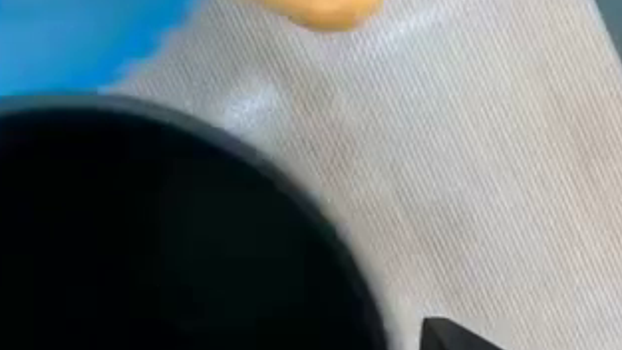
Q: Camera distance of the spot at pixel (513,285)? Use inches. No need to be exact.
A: It's roughly 8 inches from the lens.
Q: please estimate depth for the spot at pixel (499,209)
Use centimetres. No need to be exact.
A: Depth: 20 centimetres.
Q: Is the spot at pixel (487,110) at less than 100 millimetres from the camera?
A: Nope.
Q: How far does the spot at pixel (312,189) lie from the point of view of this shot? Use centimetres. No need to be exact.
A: Around 20 centimetres.
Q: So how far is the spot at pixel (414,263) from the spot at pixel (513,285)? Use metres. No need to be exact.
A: Just about 0.03 metres.
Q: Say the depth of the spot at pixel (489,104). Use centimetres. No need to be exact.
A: 20 centimetres.
